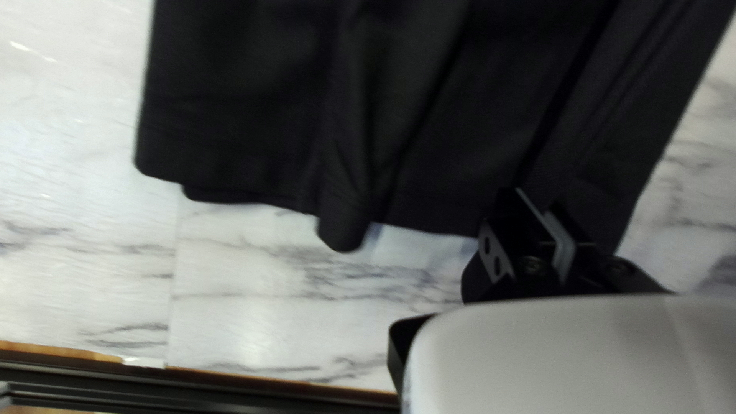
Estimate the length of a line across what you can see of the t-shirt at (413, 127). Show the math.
Physical size ~ 23.8 cm
Edge pixels: (137, 127), (674, 127)
Apparent size = 674 - 137 = 537 px
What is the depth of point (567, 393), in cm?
6.3
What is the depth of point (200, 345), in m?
0.24
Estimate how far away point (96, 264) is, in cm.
20.4
